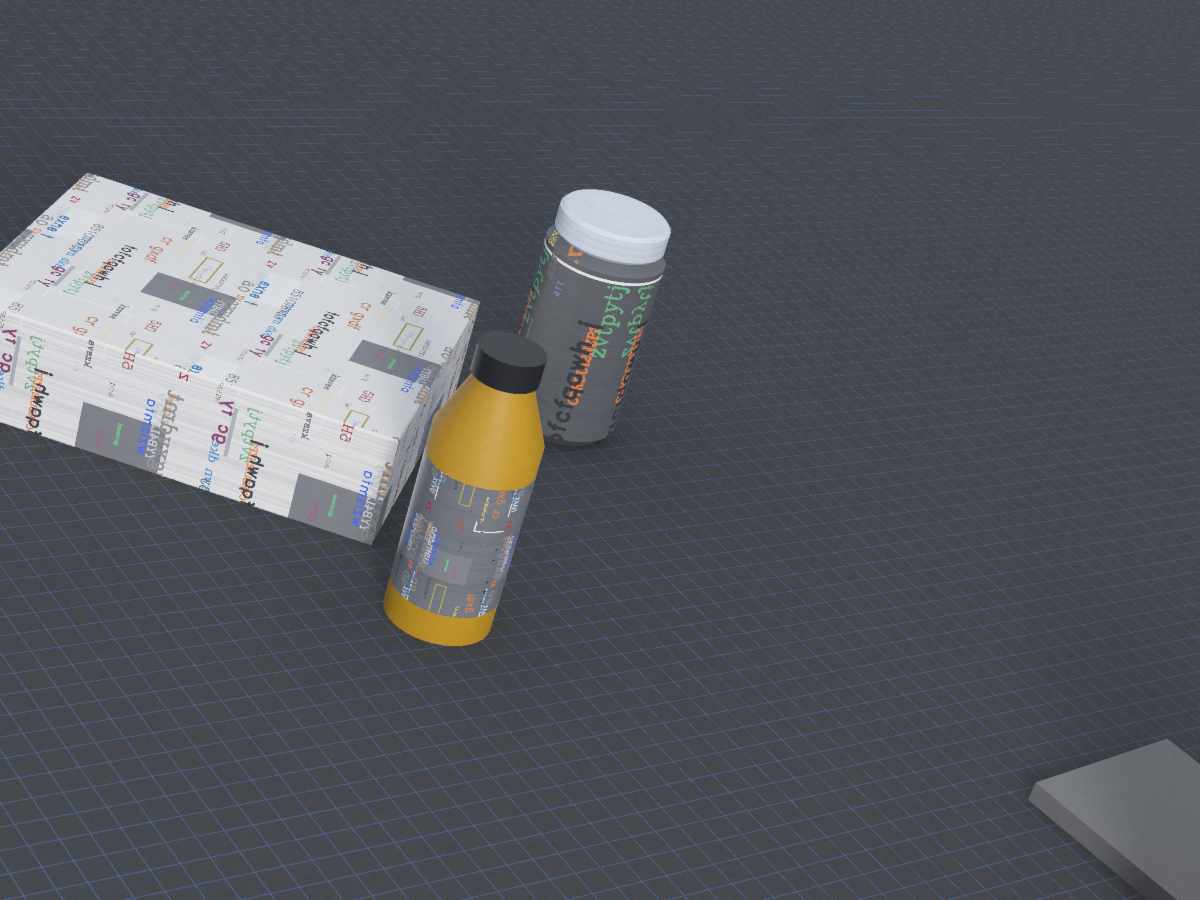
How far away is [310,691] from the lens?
1.016 m

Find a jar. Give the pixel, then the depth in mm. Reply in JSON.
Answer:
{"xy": [592, 309], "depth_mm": 1219}

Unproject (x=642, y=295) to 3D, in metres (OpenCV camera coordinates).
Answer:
(0.021, -0.077, 1.225)

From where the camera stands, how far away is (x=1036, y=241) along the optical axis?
1.711 metres

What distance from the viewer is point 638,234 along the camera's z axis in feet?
3.977

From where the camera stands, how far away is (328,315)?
3.904 ft

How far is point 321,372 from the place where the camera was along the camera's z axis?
1137 millimetres

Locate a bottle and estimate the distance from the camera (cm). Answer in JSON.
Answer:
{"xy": [470, 497], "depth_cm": 103.7}

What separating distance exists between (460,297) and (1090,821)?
410mm

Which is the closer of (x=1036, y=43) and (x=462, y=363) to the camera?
(x=462, y=363)

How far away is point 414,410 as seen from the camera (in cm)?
113.0

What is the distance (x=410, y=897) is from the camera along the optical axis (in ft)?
3.015

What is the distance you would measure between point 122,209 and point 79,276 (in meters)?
0.085

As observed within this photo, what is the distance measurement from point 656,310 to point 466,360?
0.164 m

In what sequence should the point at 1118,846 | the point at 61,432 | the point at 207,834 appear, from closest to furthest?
the point at 207,834, the point at 1118,846, the point at 61,432

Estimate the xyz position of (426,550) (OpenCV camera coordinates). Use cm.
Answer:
(-7.4, 4.3, 105.4)

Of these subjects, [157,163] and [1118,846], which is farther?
[157,163]

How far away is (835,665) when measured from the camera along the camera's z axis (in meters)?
1.146

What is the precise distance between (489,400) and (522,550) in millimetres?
150
